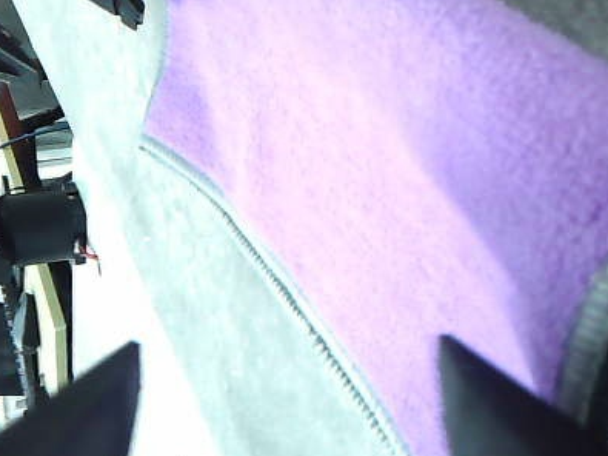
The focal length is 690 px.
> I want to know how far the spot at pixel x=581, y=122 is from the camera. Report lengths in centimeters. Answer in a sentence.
The estimated depth of the spot at pixel x=581, y=122 from the camera is 11.0 cm.
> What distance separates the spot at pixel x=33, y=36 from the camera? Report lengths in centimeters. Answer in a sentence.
The range from the camera to the spot at pixel x=33, y=36 is 69.4 cm.
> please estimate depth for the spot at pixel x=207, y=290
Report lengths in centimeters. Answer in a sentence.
The photo places the spot at pixel x=207, y=290 at a depth of 33.0 cm.
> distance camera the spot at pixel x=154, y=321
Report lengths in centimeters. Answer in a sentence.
The depth of the spot at pixel x=154, y=321 is 42.8 cm.
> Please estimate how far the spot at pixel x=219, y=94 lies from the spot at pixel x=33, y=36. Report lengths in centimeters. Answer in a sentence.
The distance separating the spot at pixel x=219, y=94 and the spot at pixel x=33, y=36 is roughly 52.3 cm.
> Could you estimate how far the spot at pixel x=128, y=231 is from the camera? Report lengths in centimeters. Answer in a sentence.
The z-distance from the camera to the spot at pixel x=128, y=231 is 45.8 cm.
